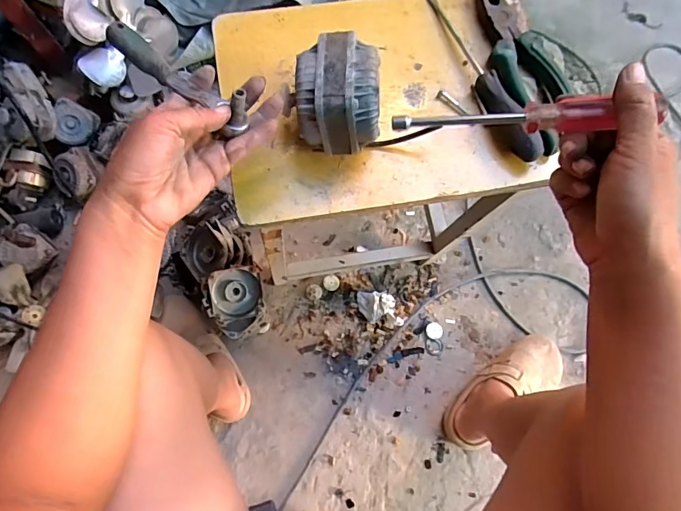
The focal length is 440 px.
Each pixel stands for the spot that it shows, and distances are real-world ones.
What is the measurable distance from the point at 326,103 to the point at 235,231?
18.75 inches

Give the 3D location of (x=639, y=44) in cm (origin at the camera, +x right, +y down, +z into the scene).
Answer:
(66.6, -47.4, 103.7)

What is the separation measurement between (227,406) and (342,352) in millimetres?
225

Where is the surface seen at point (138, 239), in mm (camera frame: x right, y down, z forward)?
(-145, -11, 305)

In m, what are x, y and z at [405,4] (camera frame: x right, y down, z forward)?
(0.068, -0.268, 0.475)

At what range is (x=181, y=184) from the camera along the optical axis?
0.32 meters

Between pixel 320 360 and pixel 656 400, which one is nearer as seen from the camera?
pixel 656 400

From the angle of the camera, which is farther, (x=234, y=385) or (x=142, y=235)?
(x=234, y=385)

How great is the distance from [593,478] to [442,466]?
20.47 inches

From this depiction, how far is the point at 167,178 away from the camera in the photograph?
311 mm

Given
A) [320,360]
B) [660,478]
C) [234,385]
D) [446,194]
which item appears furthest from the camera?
[320,360]

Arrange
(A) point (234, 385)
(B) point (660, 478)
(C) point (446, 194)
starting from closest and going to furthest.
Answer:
(B) point (660, 478)
(C) point (446, 194)
(A) point (234, 385)

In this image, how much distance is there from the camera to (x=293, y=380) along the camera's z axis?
792 mm

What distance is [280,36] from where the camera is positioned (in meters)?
0.46

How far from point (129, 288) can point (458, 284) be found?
68.1 cm

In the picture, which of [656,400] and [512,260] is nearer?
[656,400]

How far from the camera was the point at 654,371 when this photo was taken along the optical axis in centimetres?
28.5

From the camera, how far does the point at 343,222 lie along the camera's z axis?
882mm

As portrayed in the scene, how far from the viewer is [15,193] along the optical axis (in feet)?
2.55

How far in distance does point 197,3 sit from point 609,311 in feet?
2.90

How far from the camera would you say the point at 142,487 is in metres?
0.33

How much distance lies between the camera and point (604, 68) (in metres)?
1.01

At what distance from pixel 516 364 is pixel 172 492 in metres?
0.60
